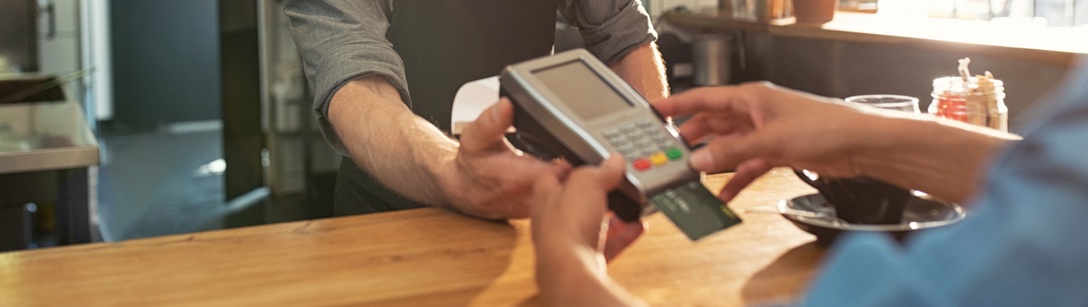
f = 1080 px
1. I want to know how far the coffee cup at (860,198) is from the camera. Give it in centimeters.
around 85.5cm
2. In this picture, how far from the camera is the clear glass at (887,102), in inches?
around 40.7in
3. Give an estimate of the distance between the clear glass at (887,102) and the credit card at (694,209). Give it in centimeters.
around 36.9cm
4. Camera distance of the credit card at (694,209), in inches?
around 29.7in
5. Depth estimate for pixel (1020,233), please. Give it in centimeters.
around 45.9cm
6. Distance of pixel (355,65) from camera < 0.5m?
no
